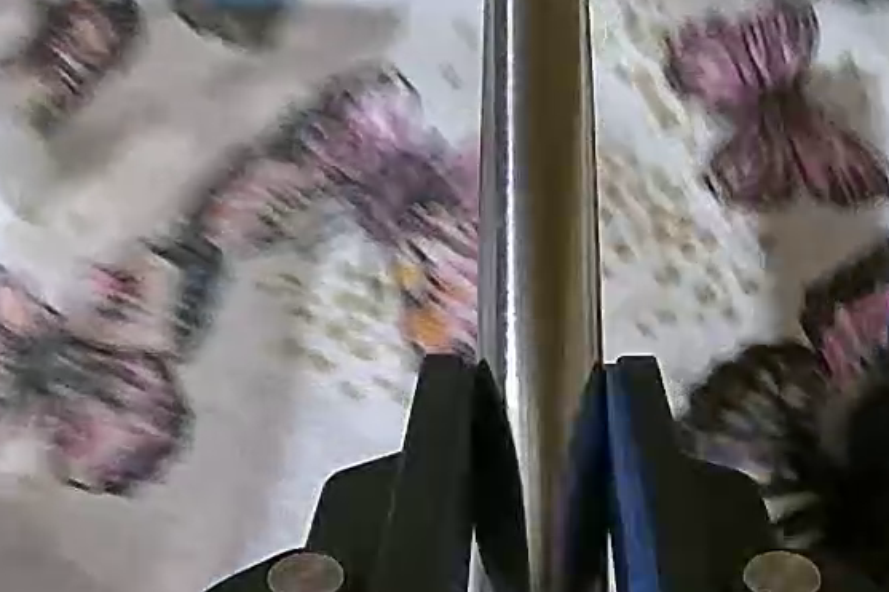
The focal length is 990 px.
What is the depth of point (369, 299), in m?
0.18
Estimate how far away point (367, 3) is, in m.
0.22
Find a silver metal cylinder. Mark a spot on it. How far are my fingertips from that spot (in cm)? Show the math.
Where the fingertips would meet: at (537, 425), depth ~ 12.9 cm
Silver metal cylinder: at (540, 120), depth ~ 13.1 cm
Forward = object depth - fingertip depth = 13.1 - 12.9 = 0.2 cm
Right of the fingertips ~ 0.0 cm
Down from the fingertips ~ -4.1 cm
Total distance = sqrt(forward**2 + right**2 + down**2) = sqrt(0.2**2 + 0.0**2 + (-4.1)**2) = 4.1 cm
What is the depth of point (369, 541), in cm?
8.5
